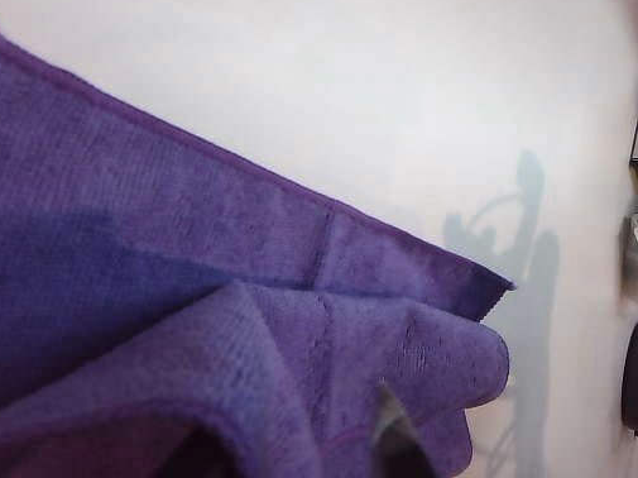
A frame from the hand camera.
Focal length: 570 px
How far is it from the fingertips to the cloth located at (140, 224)? Use inches.

3.6 inches.

